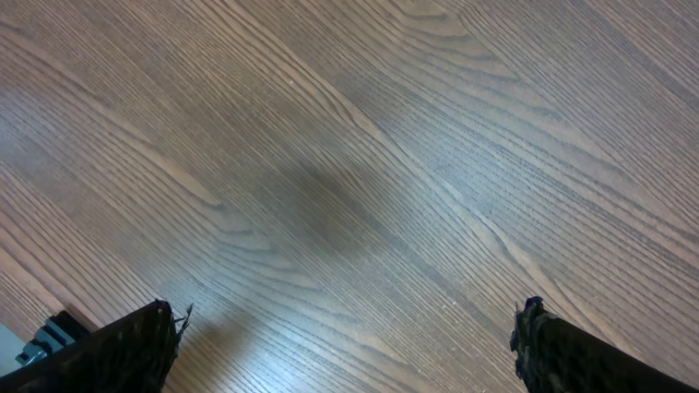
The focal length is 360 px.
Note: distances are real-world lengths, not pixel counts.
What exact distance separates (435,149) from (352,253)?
13.3cm

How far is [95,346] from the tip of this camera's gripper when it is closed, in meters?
0.056

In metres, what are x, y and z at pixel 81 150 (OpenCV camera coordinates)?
(-0.281, -0.049, 0.365)

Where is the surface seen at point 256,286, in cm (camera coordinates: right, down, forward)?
(-9.9, 9.3, 36.8)

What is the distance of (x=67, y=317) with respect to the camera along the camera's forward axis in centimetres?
37.6

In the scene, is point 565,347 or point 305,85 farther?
point 305,85

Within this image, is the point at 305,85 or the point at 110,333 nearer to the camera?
the point at 110,333

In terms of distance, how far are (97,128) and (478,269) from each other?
416 millimetres

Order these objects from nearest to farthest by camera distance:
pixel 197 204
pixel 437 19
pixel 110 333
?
pixel 110 333 < pixel 437 19 < pixel 197 204

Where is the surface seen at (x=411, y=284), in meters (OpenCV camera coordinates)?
(0.060, 0.089, 0.360)

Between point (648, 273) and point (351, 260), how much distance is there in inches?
11.66

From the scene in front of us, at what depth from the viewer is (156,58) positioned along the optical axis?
0.355m

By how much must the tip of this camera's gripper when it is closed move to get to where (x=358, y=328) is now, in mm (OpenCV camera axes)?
(8, 102, 271)

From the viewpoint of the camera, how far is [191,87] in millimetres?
355

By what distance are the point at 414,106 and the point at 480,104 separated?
0.064 meters

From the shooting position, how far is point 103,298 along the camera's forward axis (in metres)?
0.376

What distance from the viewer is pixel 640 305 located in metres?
0.352

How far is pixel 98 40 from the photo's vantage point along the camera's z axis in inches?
14.02

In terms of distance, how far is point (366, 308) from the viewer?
1.195 feet

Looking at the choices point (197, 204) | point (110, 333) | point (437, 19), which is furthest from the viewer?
point (197, 204)

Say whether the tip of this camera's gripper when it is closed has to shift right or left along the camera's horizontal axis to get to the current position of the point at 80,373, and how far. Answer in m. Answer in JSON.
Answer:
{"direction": "left", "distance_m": 0.049}

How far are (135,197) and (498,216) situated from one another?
1.216 feet

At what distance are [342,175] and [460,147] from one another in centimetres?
11.9

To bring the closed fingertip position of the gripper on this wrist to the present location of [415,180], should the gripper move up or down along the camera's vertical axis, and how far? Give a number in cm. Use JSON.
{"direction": "up", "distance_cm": 5.0}

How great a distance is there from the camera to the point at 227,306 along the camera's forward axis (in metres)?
0.371

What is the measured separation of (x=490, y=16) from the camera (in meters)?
0.338

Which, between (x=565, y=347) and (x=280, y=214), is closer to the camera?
(x=565, y=347)
